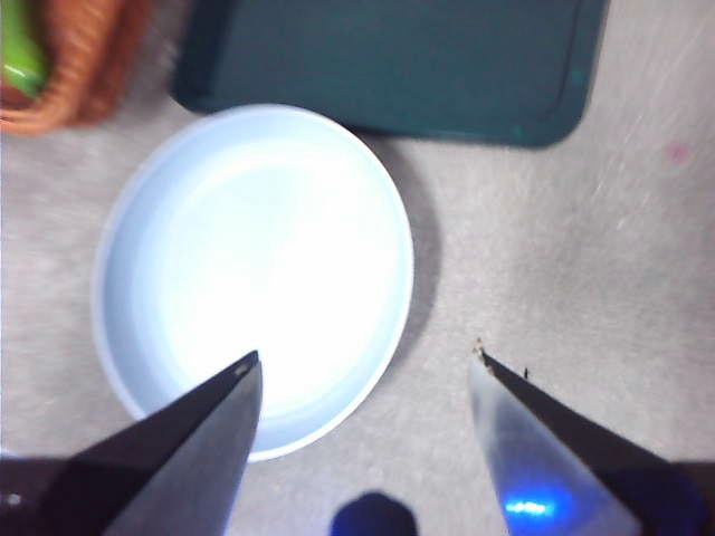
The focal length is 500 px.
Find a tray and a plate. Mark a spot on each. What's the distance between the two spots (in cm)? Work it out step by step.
Tray: pixel (392, 61), depth: about 30.2 cm
Plate: pixel (251, 268), depth: about 31.0 cm
Offset in the image plane: about 15.1 cm
Depth offset = 31.0 - 30.2 = 0.8 cm
Distance = sqrt(offset in the image plane^2 + depth offset^2) = sqrt(15.1^2 + 0.8^2) = 15.1 cm
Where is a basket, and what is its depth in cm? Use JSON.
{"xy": [78, 57], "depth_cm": 29.2}
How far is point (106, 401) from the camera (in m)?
0.328
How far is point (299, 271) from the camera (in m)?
0.300
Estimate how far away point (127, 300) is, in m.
0.322
